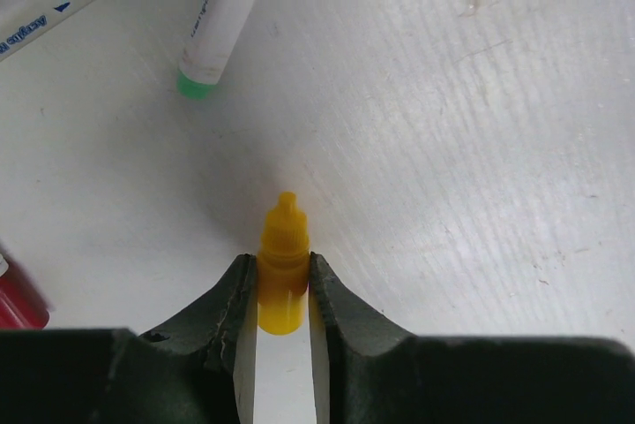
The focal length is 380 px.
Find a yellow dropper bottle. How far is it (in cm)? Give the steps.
Pixel: (282, 260)
Edge pixels: (257, 263), (309, 263)
Size in the image = 309 − 257 = 52 px
True size ≈ 1.8 cm
Distance from the camera = focal length × true size / size in the image = 380 × 1.8 / 52 = 13.2 cm
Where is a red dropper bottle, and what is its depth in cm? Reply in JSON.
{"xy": [7, 299], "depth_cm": 17.1}
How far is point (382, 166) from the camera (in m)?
0.138
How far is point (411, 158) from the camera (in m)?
0.135
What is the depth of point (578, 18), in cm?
10.9
